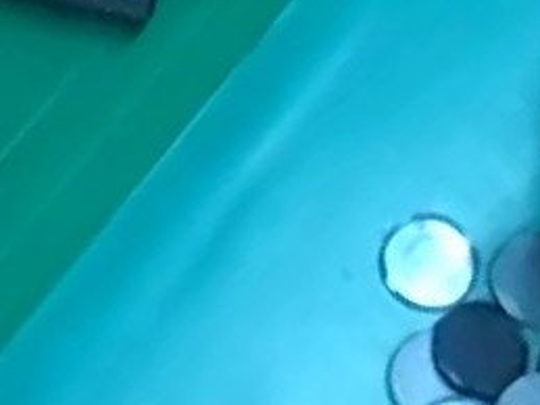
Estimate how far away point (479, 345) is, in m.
0.603
